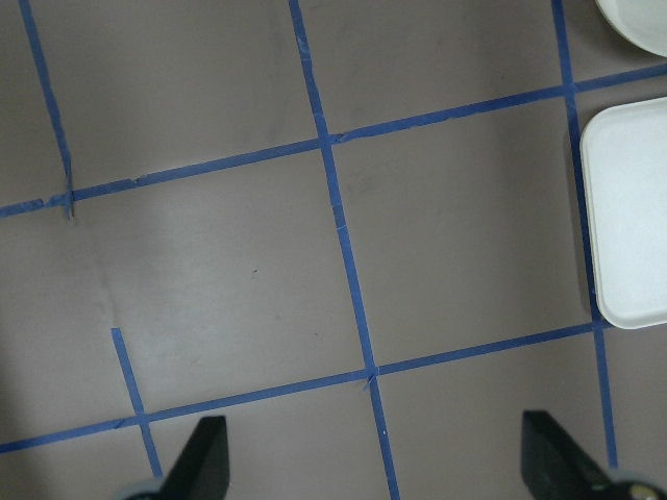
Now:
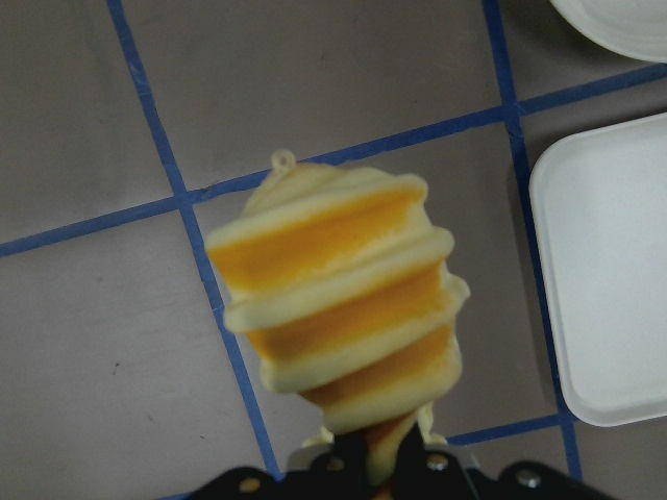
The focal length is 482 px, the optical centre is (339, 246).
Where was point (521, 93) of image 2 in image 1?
[576, 76]
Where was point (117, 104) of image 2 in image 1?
[283, 66]
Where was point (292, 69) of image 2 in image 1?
[416, 49]
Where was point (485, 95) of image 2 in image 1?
[551, 76]
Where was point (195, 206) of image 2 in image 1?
[333, 147]
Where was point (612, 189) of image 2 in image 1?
[637, 149]
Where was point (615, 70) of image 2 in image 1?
[641, 65]
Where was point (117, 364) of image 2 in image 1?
[255, 270]
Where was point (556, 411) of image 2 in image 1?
[590, 320]
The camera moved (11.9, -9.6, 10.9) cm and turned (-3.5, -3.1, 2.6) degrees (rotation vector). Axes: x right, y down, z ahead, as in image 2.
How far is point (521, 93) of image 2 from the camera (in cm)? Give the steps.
Same point in image 1: (576, 76)
Lens distortion: small
Without the rotation = (576, 76) rotated by (3.5, 3.1, -2.6) degrees = (607, 25)
Parallax in x = 607 − 521 = 86 px
Pixels from centre = 607 − 339 = 268 px
Depth = (focal length × move right − pixels from centre × move ahead) / parallax = (482 × 11.9 − 268 × 10.9) / 86 = (5735.8 − 2921.2) / 86 = 2814.6 / 86 = 32.7 cm
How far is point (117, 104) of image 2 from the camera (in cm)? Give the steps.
Same point in image 1: (283, 66)
Lens distortion: small
Without the rotation = (283, 66) rotated by (3.5, 3.1, -2.6) degrees = (299, 35)
Parallax in x = 299 − 117 = 182 px
Pixels from centre = 299 − 339 = -40 px
Depth = (focal length × move right − pixels from centre × move ahead) / parallax = (482 × 11.9 − (-40) × 10.9) / 182 = (5735.8 − (-436)) / 182 = 6171.8 / 182 = 33.9 cm
